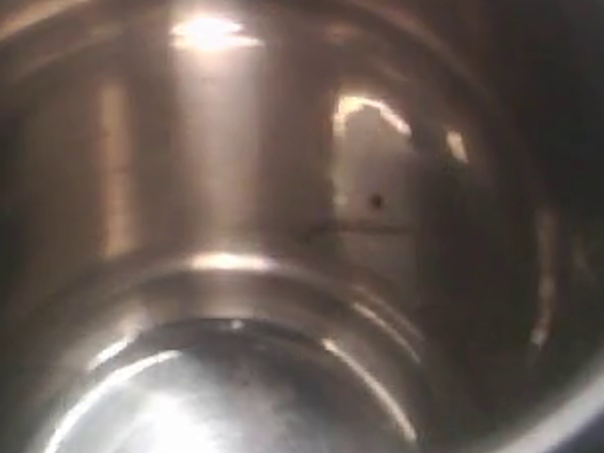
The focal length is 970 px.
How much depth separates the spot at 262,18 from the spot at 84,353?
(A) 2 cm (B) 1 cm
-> A
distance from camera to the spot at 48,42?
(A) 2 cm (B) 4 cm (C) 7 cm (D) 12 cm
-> D
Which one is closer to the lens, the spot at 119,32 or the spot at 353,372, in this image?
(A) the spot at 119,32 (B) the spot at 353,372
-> A
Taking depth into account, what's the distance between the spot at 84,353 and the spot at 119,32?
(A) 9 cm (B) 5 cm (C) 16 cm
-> B
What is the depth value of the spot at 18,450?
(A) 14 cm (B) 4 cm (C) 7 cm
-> A
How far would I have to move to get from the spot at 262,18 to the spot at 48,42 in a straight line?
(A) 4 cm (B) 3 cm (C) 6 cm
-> B
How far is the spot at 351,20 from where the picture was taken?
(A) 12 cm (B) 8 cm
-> A
